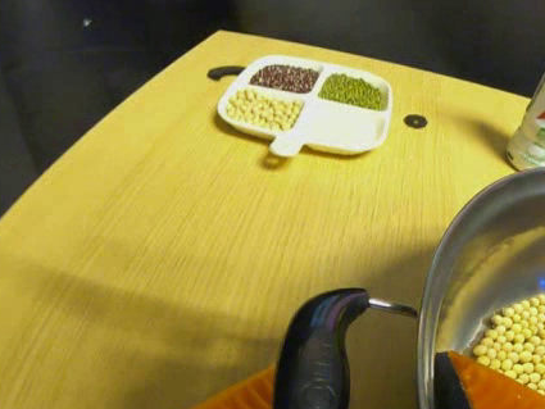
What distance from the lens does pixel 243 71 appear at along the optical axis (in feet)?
1.469

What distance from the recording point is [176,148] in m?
0.338

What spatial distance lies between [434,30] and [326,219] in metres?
0.397

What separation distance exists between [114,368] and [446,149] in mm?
356

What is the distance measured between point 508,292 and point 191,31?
1.840 ft

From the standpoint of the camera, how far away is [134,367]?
7.82 inches

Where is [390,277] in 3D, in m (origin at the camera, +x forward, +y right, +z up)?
(0.256, 0.075, -0.055)

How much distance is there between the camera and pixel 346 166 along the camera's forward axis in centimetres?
34.1

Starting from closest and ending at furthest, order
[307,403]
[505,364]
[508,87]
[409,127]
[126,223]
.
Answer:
[307,403]
[505,364]
[126,223]
[409,127]
[508,87]

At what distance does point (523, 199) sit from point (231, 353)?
18.1 centimetres

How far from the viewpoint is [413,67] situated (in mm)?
540

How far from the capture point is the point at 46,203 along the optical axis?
27.6 cm

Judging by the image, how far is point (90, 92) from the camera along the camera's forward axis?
23.90 inches

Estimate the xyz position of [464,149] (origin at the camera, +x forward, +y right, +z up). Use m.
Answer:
(0.379, 0.194, 0.063)

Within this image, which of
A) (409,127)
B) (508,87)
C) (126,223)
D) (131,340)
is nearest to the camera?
(131,340)

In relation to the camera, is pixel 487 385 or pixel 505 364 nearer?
pixel 487 385

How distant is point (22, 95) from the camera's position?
0.576m

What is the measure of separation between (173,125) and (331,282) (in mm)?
216

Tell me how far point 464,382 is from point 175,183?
9.86 inches

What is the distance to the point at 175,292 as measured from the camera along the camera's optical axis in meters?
0.238

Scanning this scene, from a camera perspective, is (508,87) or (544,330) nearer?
(544,330)

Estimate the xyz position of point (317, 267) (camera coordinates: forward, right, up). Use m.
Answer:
(0.260, 0.028, -0.046)

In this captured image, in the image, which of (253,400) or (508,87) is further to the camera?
(508,87)
